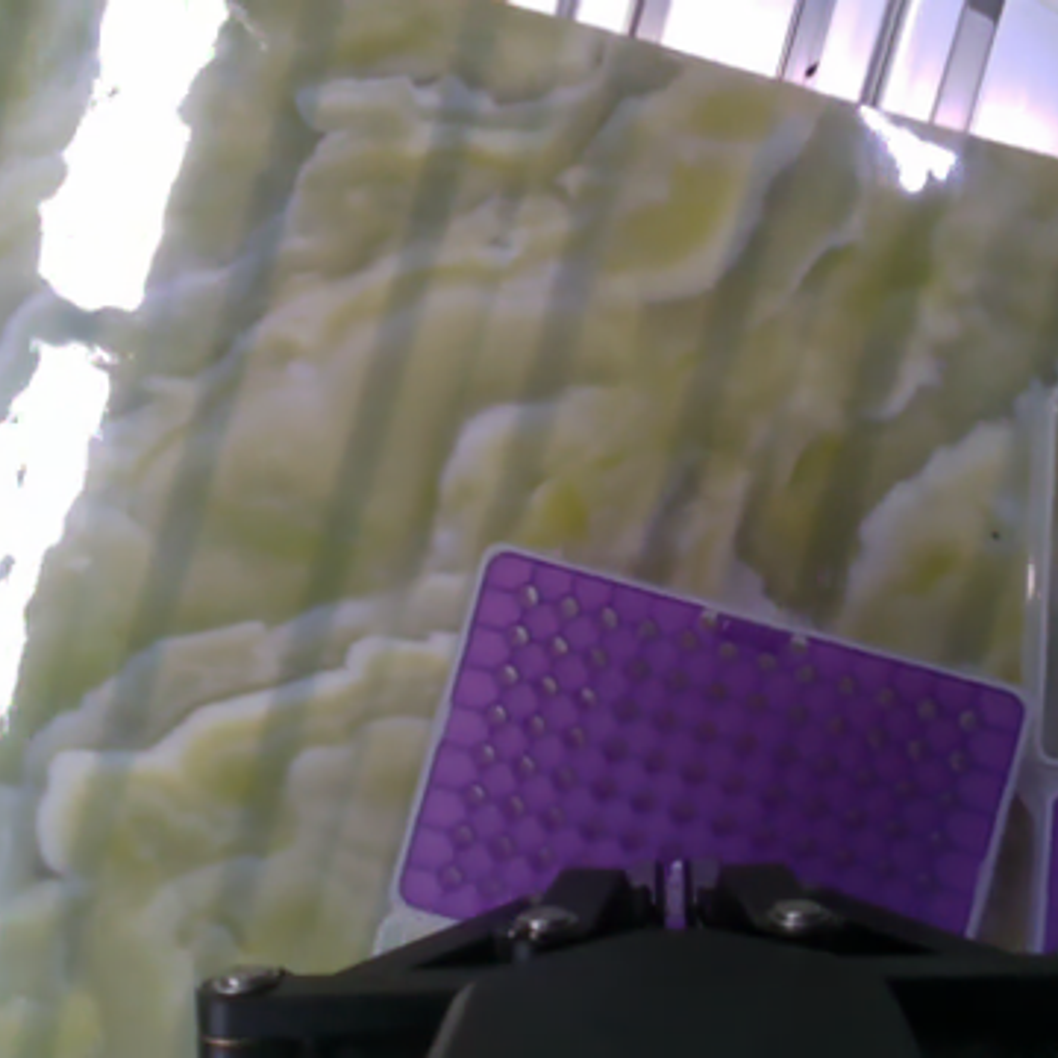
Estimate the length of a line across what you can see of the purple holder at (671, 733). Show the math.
Physical size ≈ 12.2 cm
Edges: (441, 724), (988, 873)
Size in pixels = √((988 - 441)² + (873 - 724)²) = 567 px
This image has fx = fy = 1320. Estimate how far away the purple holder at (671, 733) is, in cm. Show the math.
Depth = focal length × physical size / size in pixels = 1320 × 12.2 / 567 = 28.4 cm
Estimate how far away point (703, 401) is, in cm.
33.0
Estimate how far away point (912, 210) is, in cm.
32.8
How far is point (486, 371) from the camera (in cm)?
33.3
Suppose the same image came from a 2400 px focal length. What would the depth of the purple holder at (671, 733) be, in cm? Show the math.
Depth = focal length × physical size / size in pixels = 2400 × 12.2 / 567 = 51.6 cm
